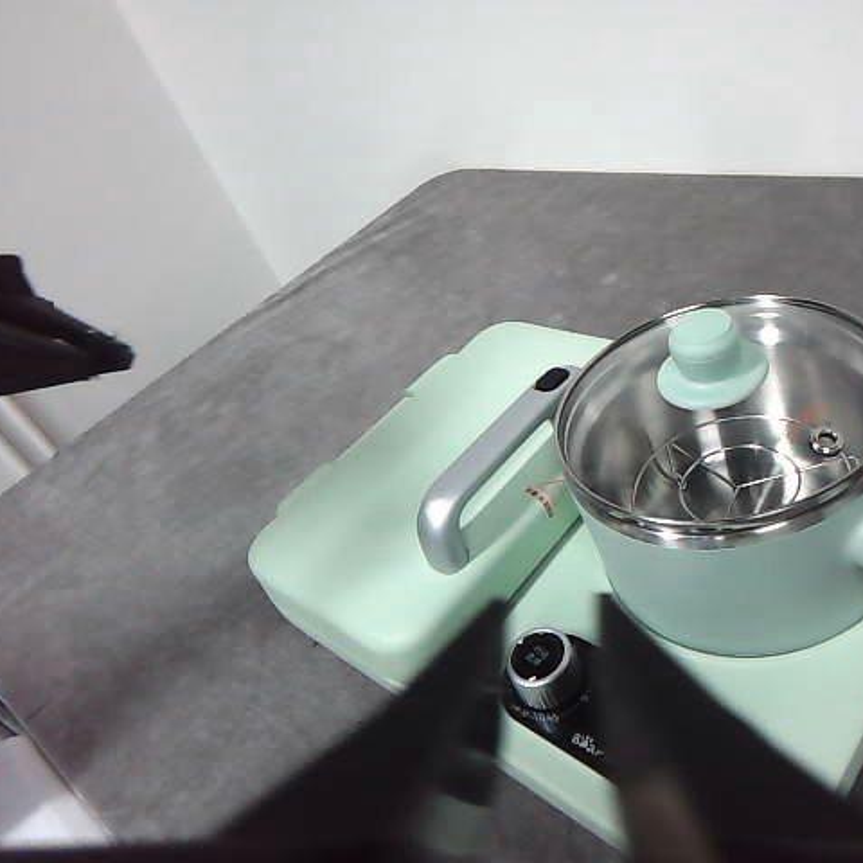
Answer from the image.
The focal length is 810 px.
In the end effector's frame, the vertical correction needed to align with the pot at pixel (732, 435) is 2.4 inches down.
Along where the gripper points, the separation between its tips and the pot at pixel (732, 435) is 9.1 inches.
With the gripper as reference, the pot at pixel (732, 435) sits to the right.
